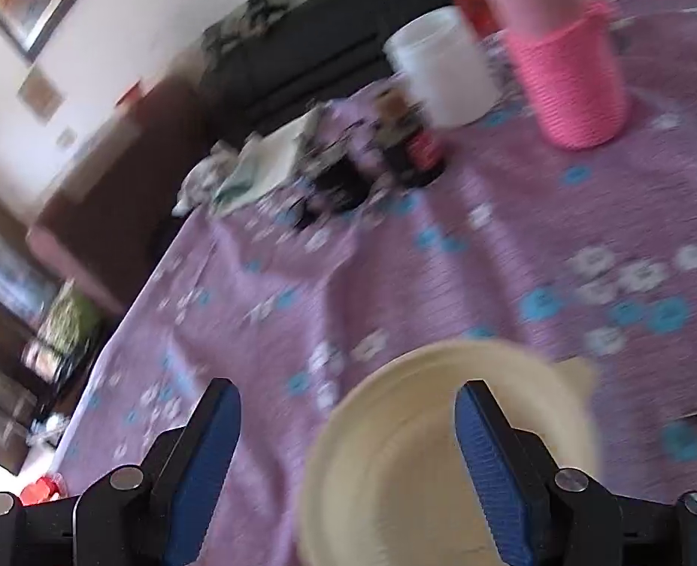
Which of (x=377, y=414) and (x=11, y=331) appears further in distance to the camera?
(x=11, y=331)

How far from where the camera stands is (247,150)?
72.9cm

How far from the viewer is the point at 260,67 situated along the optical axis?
1.537m

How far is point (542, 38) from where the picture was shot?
277mm

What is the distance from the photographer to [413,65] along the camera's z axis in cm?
42.0

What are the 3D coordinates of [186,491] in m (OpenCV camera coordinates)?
(-0.030, 0.039, 0.077)

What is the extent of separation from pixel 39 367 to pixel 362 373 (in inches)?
69.14

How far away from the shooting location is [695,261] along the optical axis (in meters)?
0.220

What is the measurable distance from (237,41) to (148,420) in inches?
64.22

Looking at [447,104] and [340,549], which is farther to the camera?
[447,104]

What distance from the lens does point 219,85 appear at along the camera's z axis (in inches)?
64.34

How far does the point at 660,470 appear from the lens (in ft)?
0.559

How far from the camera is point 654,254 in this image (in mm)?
242

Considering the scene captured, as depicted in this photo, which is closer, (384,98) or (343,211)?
(384,98)

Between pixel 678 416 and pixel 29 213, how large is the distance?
12.520 feet

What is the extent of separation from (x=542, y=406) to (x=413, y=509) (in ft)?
0.313

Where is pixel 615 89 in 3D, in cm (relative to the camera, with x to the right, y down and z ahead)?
(20.9, -14.9, 29.3)

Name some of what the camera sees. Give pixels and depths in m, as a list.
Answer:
- cream bowl (428, 500): 0.234 m
